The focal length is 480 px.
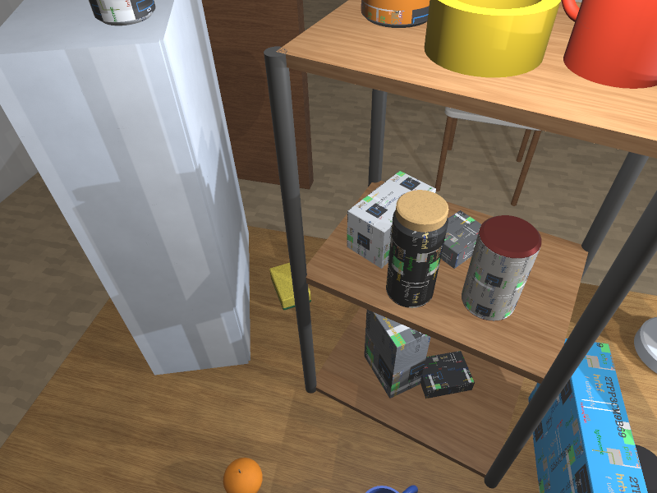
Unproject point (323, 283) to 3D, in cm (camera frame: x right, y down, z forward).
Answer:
(-0.7, 4.9, 64.0)

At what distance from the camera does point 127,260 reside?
0.69m

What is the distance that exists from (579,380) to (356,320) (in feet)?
1.38

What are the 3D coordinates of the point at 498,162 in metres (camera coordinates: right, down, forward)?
(0.935, -0.462, 2.633)

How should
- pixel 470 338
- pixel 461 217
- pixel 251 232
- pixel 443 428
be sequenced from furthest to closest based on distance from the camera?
pixel 251 232, pixel 443 428, pixel 461 217, pixel 470 338

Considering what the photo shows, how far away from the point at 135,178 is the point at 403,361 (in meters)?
0.48

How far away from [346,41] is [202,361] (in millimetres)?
655

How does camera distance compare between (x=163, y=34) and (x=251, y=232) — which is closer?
(x=163, y=34)

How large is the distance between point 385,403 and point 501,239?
44.0 cm

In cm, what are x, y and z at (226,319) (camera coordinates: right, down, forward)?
(-17.3, 12.3, 81.1)

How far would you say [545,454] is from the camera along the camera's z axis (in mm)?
739

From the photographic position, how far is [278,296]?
1.01 metres

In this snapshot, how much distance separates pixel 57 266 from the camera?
2.17m

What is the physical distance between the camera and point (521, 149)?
8.442ft

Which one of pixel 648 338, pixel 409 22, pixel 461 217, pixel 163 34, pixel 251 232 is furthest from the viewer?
pixel 251 232

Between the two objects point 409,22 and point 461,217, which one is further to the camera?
point 461,217

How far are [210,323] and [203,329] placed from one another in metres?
0.02

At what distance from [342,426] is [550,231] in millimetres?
1791

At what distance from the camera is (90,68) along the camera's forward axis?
48.7cm

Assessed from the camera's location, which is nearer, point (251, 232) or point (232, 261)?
point (232, 261)

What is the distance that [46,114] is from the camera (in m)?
0.52

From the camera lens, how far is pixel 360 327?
3.134 feet

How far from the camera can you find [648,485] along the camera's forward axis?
63.9 centimetres
